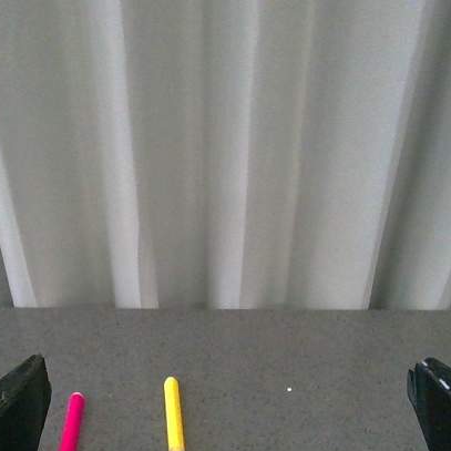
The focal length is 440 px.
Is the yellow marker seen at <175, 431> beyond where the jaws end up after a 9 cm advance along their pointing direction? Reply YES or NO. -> YES.
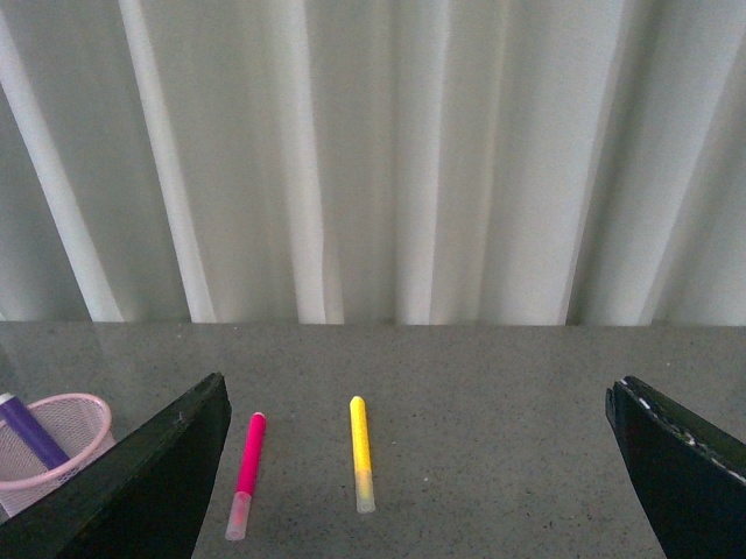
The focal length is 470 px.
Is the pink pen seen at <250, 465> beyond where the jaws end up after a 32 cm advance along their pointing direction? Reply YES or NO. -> NO.
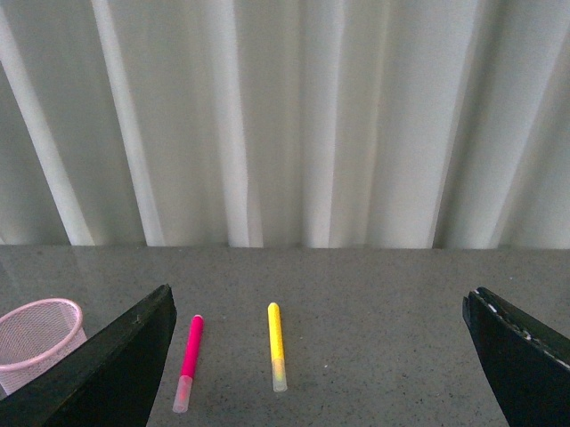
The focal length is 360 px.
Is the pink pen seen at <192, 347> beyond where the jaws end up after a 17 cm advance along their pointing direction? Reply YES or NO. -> YES.
